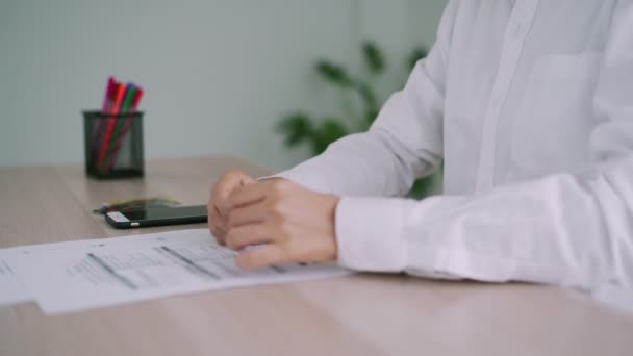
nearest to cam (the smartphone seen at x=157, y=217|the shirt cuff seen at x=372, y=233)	The shirt cuff.
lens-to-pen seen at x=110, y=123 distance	1663 millimetres.
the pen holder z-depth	1669 millimetres.
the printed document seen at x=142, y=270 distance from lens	1056 millimetres.
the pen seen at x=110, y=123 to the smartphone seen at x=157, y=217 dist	435 millimetres.
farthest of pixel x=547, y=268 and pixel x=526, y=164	Pixel x=526, y=164.
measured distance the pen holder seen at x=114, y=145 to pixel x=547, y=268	841 millimetres.
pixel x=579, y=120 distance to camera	1189 millimetres.
